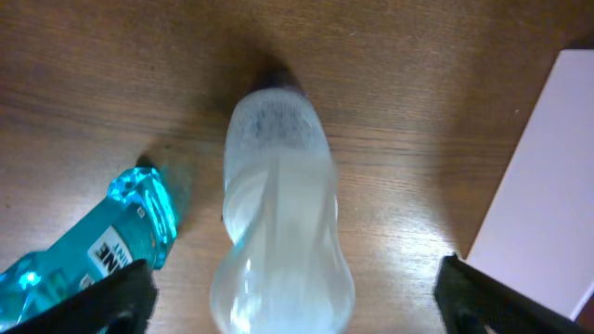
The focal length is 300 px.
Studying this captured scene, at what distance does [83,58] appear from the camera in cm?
19.8

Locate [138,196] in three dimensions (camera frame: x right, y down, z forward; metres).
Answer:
(-0.106, 0.019, 0.199)

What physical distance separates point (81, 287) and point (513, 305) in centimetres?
16.2

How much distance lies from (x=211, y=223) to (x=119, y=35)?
15.0 centimetres

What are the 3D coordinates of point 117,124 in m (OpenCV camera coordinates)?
(-0.130, -0.031, 0.215)

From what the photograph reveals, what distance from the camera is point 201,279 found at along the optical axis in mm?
273

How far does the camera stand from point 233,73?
205 mm

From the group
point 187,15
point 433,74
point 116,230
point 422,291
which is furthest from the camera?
point 422,291

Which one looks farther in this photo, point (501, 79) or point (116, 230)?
point (501, 79)

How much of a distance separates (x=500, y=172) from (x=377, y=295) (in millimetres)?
156

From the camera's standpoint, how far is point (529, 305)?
63mm

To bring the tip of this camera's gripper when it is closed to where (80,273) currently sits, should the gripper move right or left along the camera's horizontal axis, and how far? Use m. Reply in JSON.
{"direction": "left", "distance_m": 0.099}

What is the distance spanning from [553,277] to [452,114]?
0.407 ft

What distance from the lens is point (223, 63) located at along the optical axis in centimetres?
20.2

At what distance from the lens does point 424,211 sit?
0.255m

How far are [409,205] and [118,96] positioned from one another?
0.237 metres

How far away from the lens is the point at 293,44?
200 mm

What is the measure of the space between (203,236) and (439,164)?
20.2 cm

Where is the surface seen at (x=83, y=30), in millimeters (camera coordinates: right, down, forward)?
(-138, -88, 191)

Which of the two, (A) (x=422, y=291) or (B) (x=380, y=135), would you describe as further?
(A) (x=422, y=291)

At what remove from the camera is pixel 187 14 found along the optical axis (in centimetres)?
19.0

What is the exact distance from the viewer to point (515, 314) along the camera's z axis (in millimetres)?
62

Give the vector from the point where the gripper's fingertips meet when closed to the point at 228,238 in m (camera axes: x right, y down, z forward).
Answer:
(-0.058, 0.027, 0.162)

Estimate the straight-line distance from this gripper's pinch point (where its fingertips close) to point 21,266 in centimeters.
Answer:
11.6

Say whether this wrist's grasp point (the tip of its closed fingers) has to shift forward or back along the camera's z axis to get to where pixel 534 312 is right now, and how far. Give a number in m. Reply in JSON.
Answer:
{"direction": "back", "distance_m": 0.034}

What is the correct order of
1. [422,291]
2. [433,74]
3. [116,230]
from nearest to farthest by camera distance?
[116,230], [433,74], [422,291]
